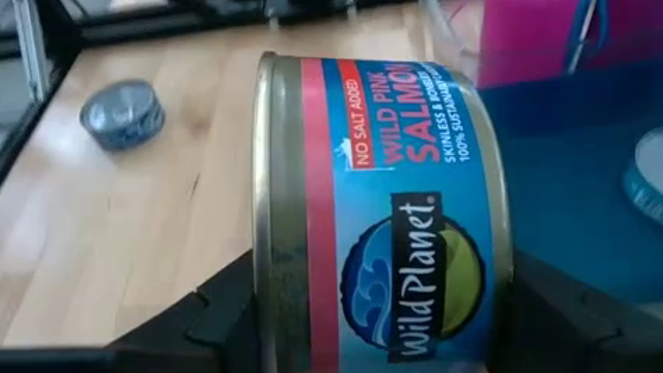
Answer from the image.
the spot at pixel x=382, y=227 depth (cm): 7.6
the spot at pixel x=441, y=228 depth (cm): 7.7
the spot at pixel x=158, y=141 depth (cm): 50.3
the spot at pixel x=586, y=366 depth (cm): 6.1
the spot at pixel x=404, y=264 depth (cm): 7.6
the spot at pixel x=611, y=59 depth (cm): 37.7
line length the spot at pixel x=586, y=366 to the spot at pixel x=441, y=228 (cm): 2.8
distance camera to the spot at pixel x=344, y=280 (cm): 7.6
